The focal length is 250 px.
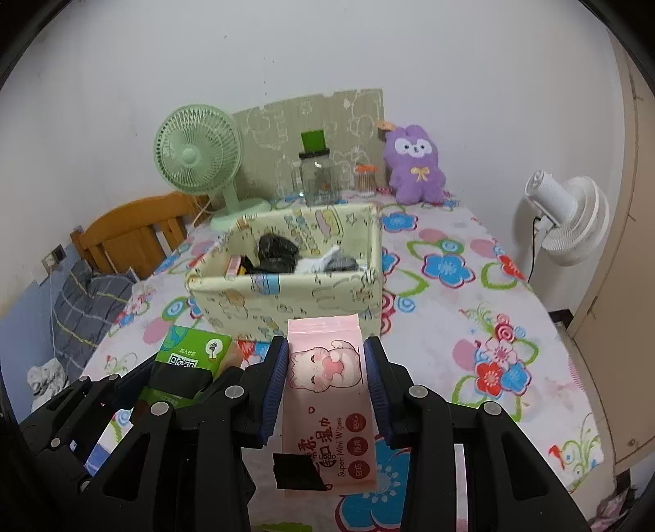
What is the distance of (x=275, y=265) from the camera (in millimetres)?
290

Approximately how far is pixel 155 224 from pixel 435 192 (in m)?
0.93

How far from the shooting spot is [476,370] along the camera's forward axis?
0.21m

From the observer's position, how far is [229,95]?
522mm

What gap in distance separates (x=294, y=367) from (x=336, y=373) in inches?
0.82

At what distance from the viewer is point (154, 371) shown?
114 millimetres

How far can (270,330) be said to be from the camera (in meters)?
0.26

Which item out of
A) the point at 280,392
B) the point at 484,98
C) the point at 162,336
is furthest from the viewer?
the point at 484,98

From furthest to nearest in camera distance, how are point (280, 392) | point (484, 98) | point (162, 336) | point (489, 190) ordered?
1. point (489, 190)
2. point (484, 98)
3. point (162, 336)
4. point (280, 392)

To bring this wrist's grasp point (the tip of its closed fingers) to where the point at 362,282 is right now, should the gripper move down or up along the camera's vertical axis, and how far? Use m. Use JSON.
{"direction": "up", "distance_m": 0.035}

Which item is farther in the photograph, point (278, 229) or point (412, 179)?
point (412, 179)

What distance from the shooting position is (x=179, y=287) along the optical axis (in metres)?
0.41

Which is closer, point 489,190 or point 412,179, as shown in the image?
point 412,179

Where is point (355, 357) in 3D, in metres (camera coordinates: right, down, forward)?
(0.015, 0.037, 0.117)

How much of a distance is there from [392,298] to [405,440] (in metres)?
0.26

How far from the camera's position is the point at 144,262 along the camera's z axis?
872mm

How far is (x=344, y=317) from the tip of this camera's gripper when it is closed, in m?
0.02

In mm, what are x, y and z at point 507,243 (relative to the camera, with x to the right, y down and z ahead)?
(645, -131, 717)

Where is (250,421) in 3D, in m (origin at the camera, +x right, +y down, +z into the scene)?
(-0.024, 0.044, 0.068)

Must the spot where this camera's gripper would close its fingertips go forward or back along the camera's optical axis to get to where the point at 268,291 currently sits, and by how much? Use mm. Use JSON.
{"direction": "forward", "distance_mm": 90}

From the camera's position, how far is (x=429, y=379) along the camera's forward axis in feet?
0.70

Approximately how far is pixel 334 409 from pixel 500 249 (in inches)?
15.95

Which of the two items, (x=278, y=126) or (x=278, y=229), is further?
(x=278, y=126)

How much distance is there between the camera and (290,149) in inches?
24.51

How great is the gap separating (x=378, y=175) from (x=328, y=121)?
0.664ft

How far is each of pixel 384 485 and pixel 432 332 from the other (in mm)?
168

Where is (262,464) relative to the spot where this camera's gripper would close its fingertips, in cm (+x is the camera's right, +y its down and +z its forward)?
(-5.6, 12.2, 4.0)
